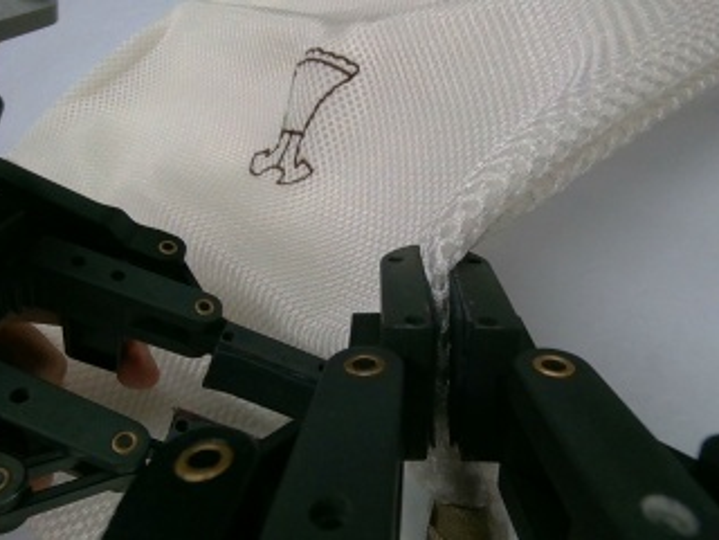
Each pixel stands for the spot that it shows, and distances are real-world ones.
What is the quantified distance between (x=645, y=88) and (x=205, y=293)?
136 mm

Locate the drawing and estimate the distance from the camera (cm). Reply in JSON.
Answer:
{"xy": [302, 113], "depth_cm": 25.5}

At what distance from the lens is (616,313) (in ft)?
0.530

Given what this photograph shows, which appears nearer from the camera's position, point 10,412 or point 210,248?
point 10,412

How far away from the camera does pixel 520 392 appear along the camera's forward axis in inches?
2.60

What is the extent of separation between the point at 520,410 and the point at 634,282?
0.413 feet

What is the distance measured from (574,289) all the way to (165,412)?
6.13 inches

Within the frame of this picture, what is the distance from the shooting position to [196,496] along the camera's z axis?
0.052 m

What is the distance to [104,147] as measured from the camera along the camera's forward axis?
0.305 meters

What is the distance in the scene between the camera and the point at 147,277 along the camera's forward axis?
14.9 centimetres

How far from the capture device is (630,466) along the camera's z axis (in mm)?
50

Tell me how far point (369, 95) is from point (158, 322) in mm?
147

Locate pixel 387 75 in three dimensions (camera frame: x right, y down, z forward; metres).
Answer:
(0.014, -0.094, 0.235)

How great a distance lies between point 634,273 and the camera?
0.550 ft

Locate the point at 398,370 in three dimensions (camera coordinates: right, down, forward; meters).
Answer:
(0.006, 0.014, 0.070)

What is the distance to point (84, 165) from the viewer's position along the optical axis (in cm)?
30.0

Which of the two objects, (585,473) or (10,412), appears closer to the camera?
(585,473)

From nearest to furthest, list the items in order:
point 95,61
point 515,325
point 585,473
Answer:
point 585,473
point 515,325
point 95,61
